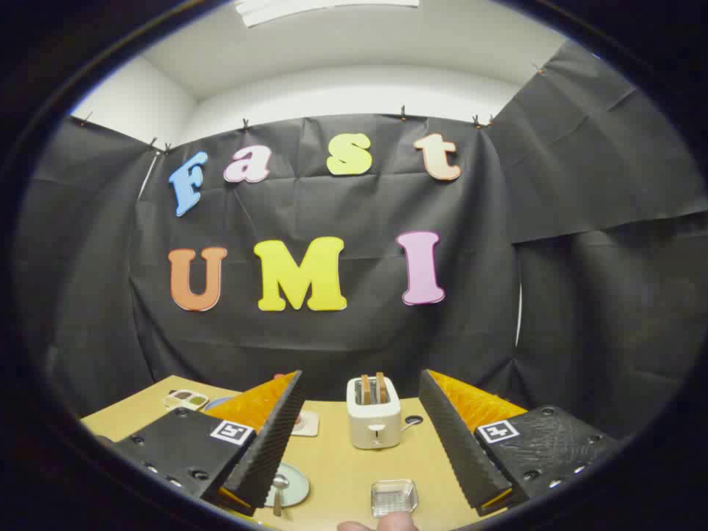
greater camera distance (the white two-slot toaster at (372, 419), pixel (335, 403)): Pixel (335, 403).
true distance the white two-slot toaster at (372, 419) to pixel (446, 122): 1.411 m.
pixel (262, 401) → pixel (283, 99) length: 1.590 m.
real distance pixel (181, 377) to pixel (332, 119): 1.646 m.
